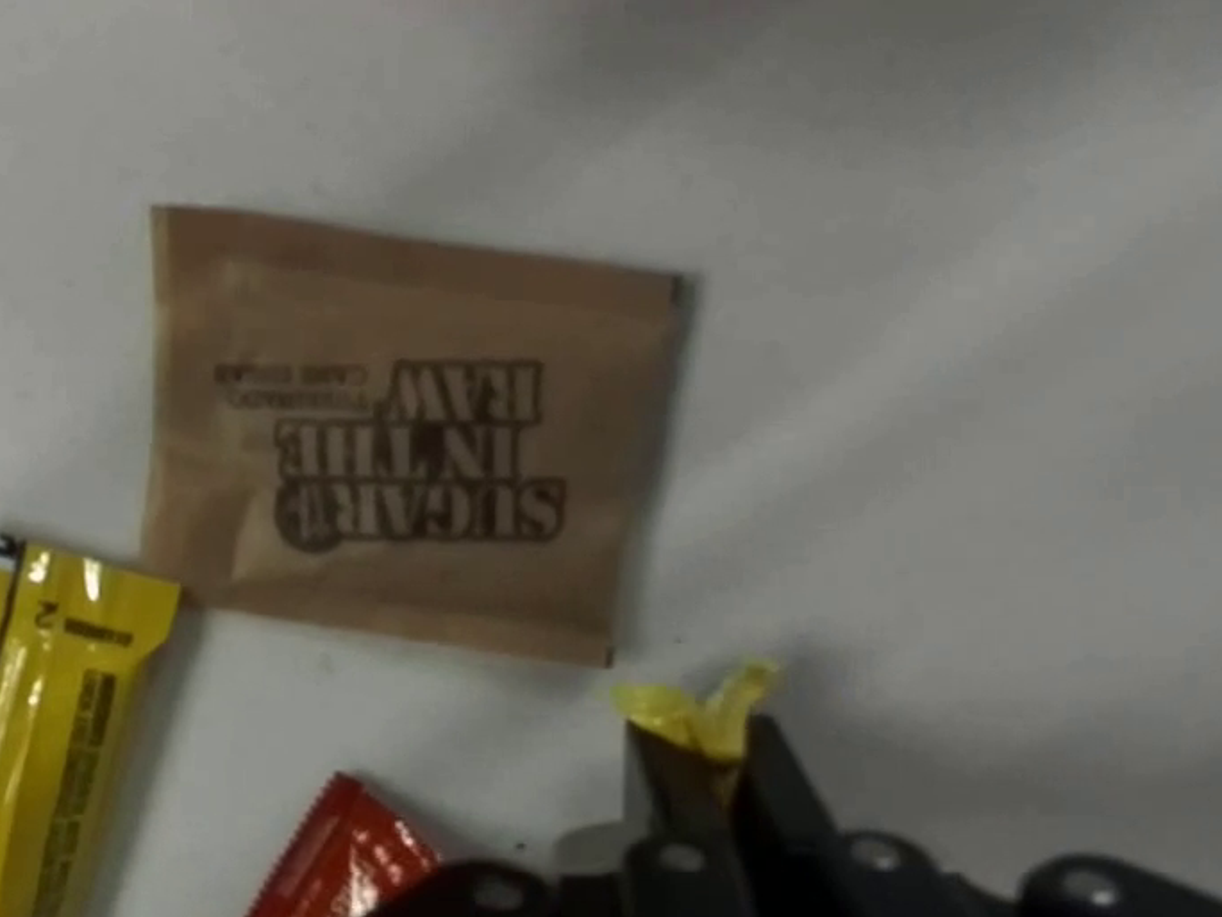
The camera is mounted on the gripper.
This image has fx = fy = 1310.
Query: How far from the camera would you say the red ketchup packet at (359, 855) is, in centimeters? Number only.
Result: 18.3
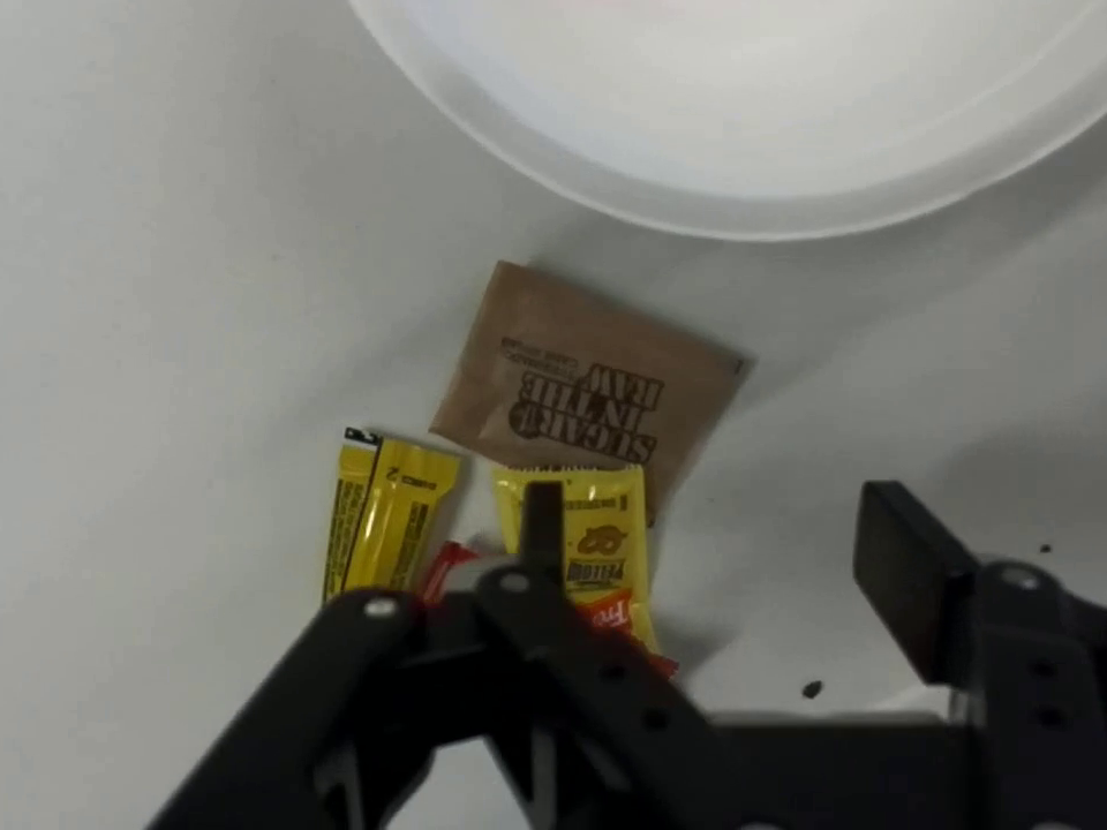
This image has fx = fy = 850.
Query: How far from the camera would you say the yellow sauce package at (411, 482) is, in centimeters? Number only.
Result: 21.5
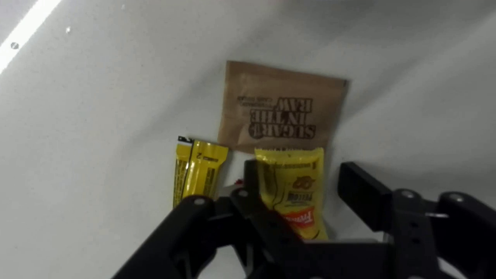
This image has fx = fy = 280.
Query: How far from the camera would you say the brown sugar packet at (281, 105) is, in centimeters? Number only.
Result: 15.6
